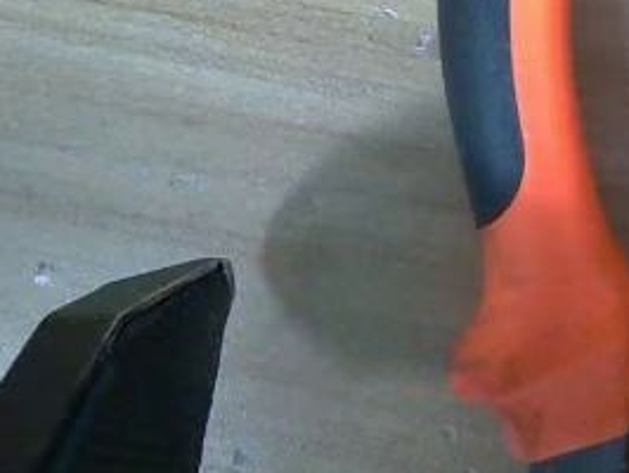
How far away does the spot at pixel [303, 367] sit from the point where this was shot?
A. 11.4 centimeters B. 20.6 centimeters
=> A
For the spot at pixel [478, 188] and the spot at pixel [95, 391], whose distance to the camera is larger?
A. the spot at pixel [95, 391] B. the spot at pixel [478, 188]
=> B
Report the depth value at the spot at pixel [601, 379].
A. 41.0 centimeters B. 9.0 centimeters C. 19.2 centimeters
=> B
